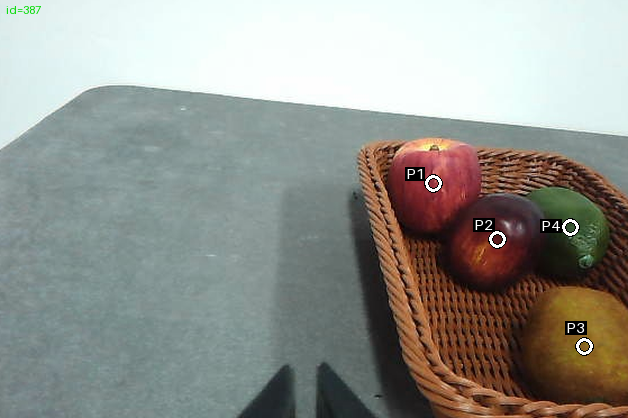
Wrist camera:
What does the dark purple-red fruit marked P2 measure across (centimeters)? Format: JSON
{"value_cm": 5}
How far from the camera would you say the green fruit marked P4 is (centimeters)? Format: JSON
{"value_cm": 34}
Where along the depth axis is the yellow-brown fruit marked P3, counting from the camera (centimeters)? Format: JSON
{"value_cm": 24}
